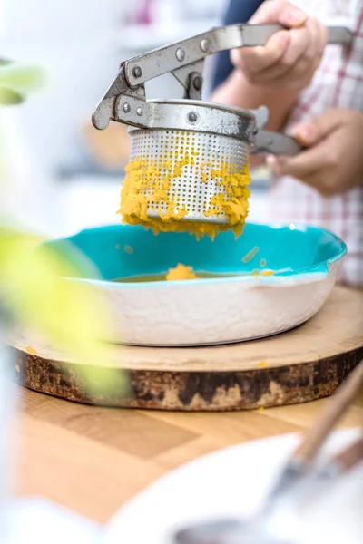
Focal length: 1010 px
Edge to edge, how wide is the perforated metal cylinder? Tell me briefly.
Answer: 7.0 centimeters
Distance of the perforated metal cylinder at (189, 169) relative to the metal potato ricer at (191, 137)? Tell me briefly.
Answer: It comes to 2.1 centimeters.
